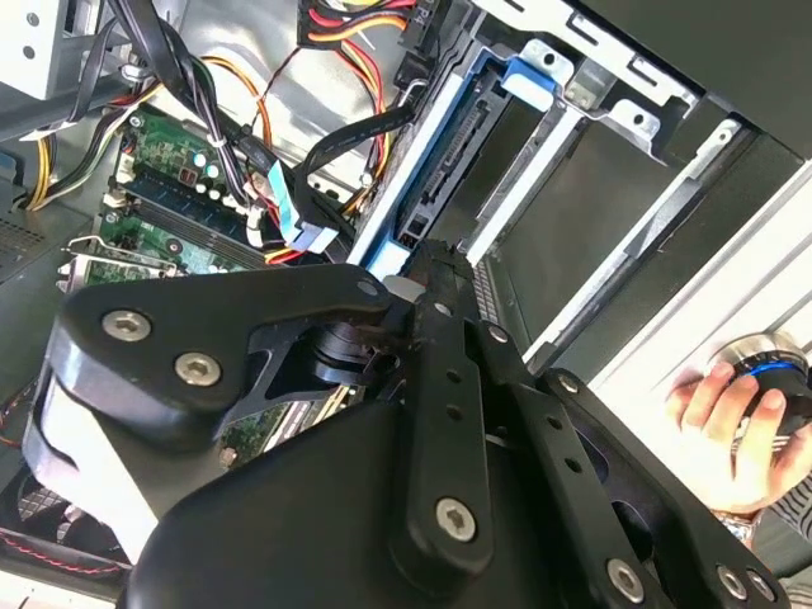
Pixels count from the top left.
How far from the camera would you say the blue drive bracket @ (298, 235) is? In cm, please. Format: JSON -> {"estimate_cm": 16.6}
